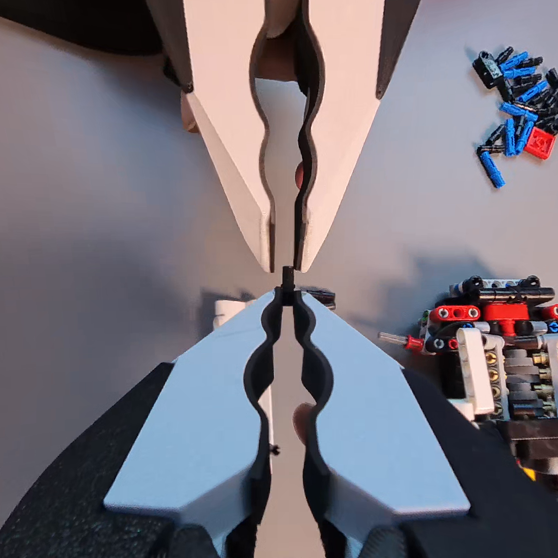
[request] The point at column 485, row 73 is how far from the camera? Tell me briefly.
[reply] Looking through the camera, the point at column 485, row 73 is about 263 millimetres away.
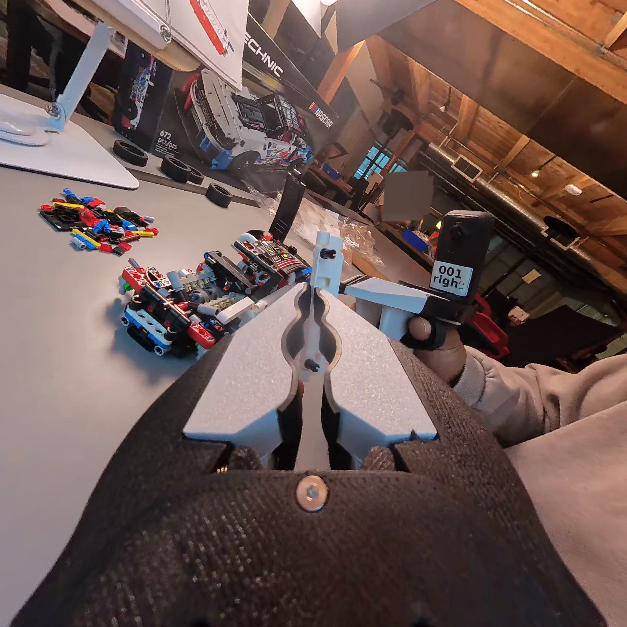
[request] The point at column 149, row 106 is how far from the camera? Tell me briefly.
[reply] Looking through the camera, the point at column 149, row 106 is about 427 millimetres away.
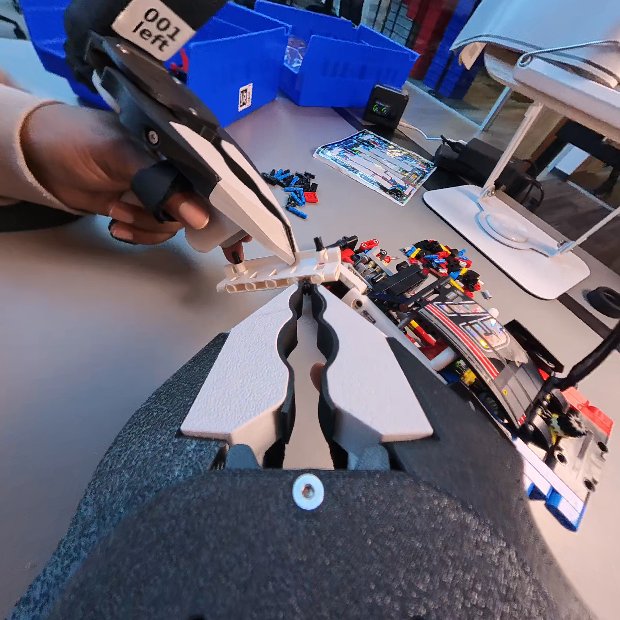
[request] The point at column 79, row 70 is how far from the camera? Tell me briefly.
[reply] Looking through the camera, the point at column 79, row 70 is about 163 millimetres away.
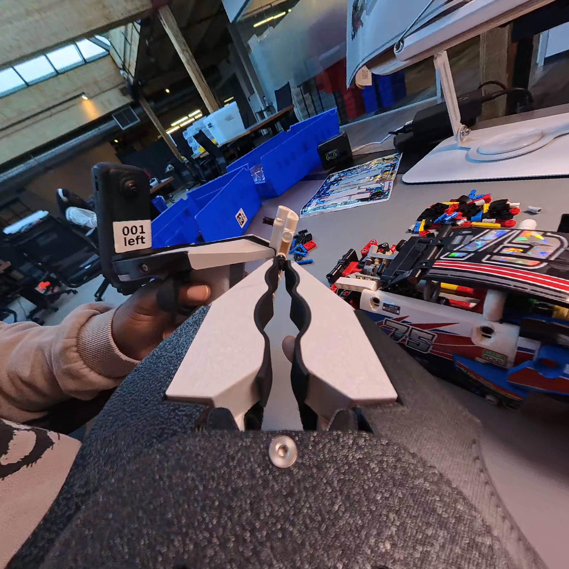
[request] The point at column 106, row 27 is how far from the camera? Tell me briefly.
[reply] Looking through the camera, the point at column 106, row 27 is about 3639 millimetres away.
